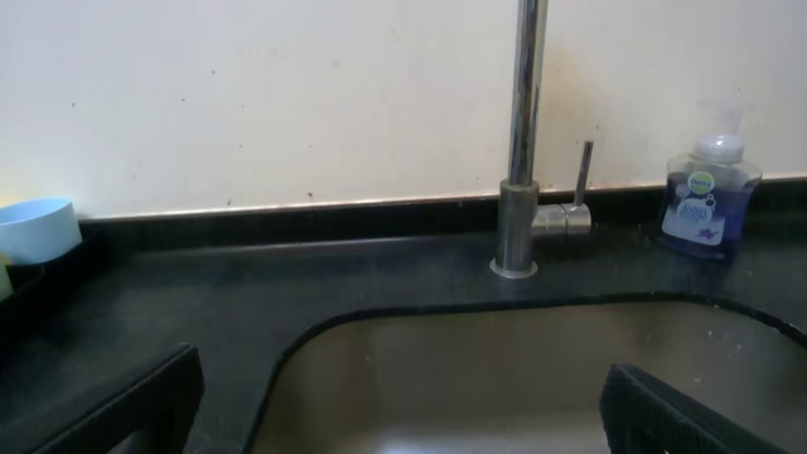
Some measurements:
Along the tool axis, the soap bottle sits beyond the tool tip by 32 cm.
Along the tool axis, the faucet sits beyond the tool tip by 29 cm.
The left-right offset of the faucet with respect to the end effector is 12 cm to the right.
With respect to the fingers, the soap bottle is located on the right.
